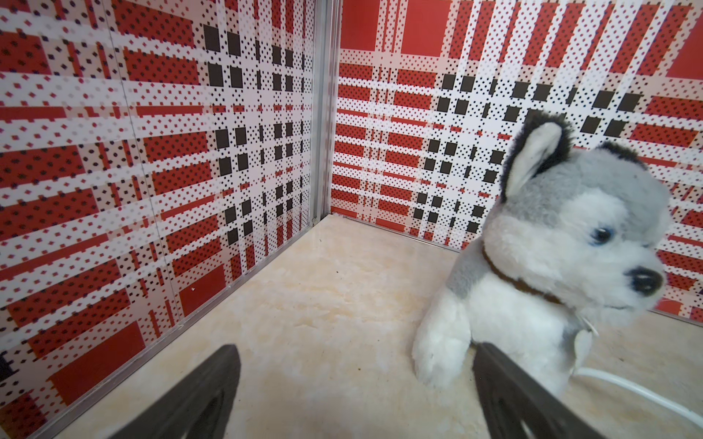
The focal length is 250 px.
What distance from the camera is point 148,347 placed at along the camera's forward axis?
11.76 inches

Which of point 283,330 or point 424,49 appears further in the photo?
point 424,49

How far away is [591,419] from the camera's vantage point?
0.235m

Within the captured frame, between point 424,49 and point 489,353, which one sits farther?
point 424,49

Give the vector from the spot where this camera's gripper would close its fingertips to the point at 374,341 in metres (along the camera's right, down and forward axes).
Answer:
(0.021, 0.083, 0.188)

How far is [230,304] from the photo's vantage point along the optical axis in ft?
1.010

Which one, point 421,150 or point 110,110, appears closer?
point 110,110

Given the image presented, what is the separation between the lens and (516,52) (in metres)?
0.379

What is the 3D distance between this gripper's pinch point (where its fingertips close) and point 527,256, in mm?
140

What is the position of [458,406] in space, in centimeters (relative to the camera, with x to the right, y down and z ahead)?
(9.7, 16.7, 23.1)

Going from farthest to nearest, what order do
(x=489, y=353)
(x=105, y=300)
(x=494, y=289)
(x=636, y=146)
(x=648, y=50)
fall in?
1. (x=636, y=146)
2. (x=648, y=50)
3. (x=105, y=300)
4. (x=494, y=289)
5. (x=489, y=353)

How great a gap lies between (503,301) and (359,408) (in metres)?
0.153

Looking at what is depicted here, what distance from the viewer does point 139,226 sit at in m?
0.258

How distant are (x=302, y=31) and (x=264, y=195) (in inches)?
10.45

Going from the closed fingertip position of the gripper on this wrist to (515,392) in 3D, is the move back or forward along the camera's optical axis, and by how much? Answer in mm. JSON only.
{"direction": "back", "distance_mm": 25}

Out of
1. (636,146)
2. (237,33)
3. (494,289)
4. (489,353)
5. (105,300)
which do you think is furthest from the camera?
(636,146)

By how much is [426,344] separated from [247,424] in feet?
0.556

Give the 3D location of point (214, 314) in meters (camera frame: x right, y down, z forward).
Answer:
(-0.168, 0.108, 0.293)

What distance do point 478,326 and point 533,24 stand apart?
0.412 meters

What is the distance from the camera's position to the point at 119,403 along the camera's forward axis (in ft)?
0.675

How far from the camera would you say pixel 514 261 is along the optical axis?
0.573ft

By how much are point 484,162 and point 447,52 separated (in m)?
0.188

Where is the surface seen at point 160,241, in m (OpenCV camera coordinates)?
(-0.223, 0.026, 0.281)

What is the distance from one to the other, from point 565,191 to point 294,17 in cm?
42.5

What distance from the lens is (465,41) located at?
39.6 cm

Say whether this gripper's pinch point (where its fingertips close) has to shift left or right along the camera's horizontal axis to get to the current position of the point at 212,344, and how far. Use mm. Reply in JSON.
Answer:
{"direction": "left", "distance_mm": 151}

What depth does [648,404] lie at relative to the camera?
254 mm
